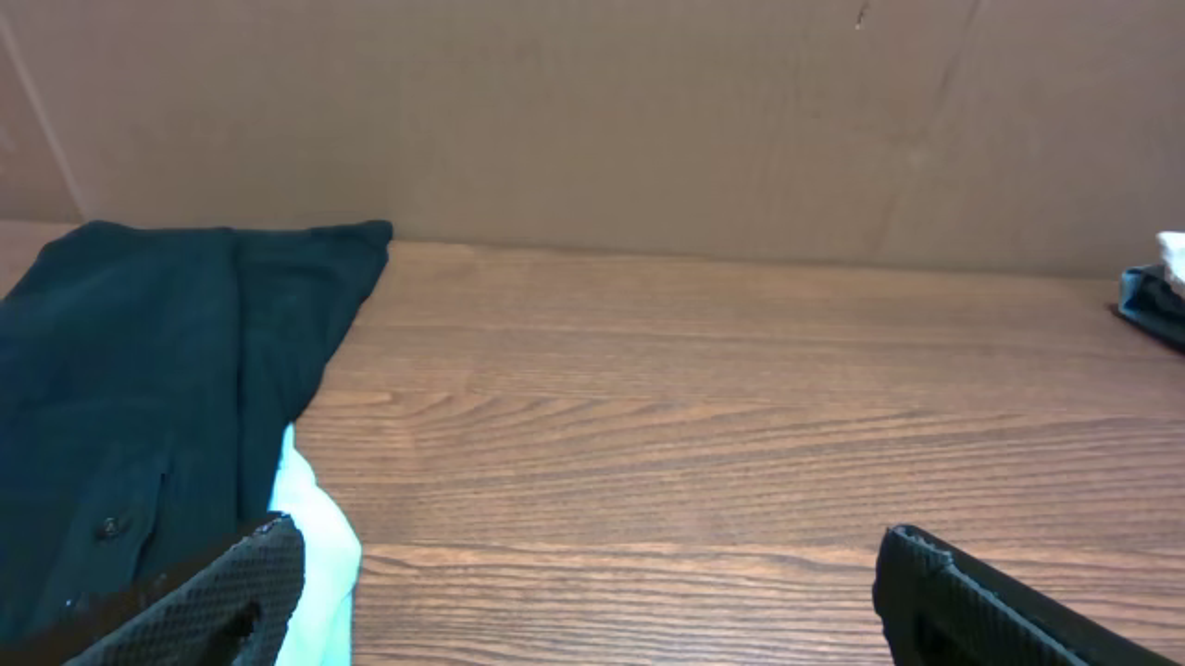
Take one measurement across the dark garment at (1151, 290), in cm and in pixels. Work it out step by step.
Real size ~ 6.6 cm
Edges: (1151, 265), (1151, 333)
Size in the image = 333 - 265 = 68 px
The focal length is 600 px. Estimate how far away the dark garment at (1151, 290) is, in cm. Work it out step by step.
Depth = focal length * real size / size in the image = 600 * 6.6 / 68 = 58.2 cm
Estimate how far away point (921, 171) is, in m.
0.59
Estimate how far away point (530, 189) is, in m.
0.59
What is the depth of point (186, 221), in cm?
59.4
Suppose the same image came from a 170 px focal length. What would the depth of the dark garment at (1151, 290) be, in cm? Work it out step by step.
Depth = focal length * real size / size in the image = 170 * 6.6 / 68 = 16.5 cm
